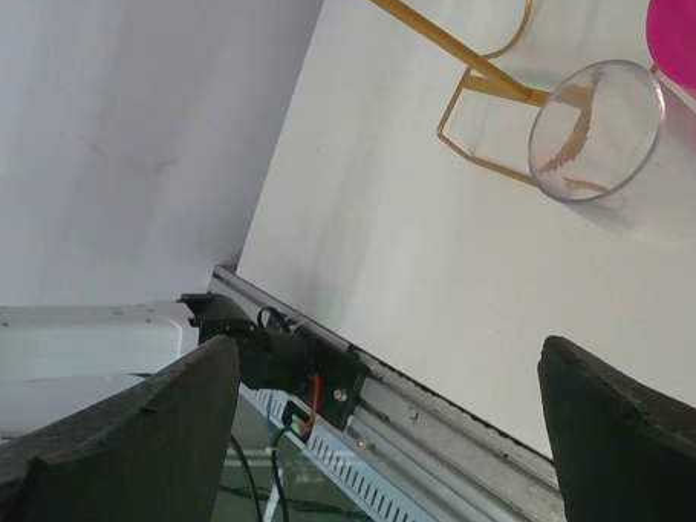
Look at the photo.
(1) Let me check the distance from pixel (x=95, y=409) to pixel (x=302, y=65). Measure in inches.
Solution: Around 34.8 inches, point to point.
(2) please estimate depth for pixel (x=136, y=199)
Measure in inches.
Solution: 33.3 inches or so.
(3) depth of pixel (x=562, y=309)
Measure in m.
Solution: 0.434 meters from the camera.
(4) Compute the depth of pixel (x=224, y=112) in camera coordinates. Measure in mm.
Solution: 879 millimeters, roughly.
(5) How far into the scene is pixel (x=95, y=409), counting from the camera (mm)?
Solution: Pixel (x=95, y=409) sits about 99 millimeters away.
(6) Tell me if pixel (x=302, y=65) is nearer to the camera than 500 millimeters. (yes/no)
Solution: No
